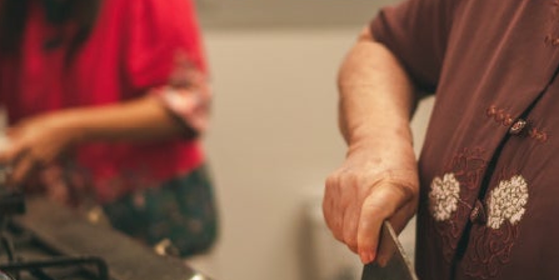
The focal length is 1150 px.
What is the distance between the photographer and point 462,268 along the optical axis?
3.98 ft

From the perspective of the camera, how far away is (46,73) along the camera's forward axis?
100 inches

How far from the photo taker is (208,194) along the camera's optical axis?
2.59m

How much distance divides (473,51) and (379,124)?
142 millimetres

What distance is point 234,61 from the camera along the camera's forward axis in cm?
340

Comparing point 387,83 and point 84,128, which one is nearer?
point 387,83

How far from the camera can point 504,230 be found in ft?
3.80

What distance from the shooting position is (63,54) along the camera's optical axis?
2505 millimetres

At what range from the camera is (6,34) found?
2.60 meters

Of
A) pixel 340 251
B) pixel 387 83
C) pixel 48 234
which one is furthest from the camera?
pixel 340 251

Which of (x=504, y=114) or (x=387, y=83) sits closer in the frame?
(x=504, y=114)

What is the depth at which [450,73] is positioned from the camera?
1.38 meters

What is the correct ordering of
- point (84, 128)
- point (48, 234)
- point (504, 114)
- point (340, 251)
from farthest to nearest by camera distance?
point (340, 251) > point (84, 128) > point (48, 234) > point (504, 114)

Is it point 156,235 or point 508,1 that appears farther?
point 156,235

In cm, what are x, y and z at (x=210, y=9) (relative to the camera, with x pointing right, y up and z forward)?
(-20, 38, 340)

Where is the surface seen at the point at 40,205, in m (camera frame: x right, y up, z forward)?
(-0.43, -0.12, 2.13)

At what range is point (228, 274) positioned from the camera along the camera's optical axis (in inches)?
136

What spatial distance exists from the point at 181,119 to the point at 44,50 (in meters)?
0.36

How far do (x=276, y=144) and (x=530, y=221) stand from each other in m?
2.35

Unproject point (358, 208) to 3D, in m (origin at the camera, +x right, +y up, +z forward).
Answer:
(0.08, -0.07, 1.21)

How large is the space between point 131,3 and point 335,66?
1.21 meters

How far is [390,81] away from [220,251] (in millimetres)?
2004

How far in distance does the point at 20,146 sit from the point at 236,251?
4.23 ft
